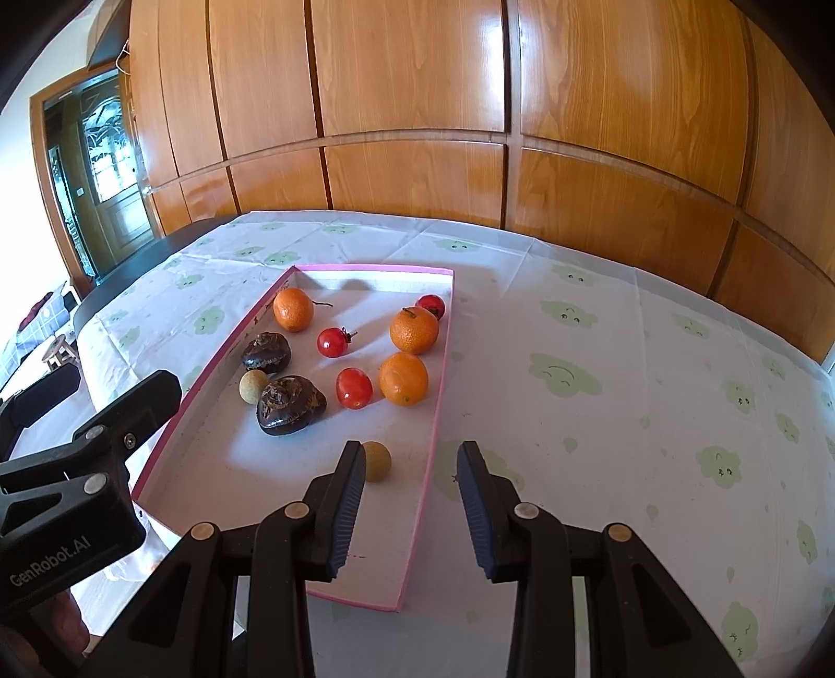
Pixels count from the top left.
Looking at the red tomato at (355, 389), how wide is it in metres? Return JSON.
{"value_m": 0.026}

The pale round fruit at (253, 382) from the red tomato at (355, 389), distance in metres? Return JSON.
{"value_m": 0.080}

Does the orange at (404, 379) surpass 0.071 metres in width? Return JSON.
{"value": false}

